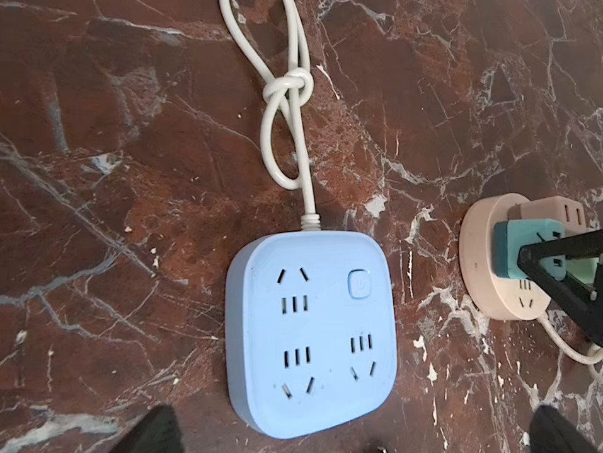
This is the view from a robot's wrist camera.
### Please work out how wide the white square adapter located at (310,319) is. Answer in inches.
3.9in.

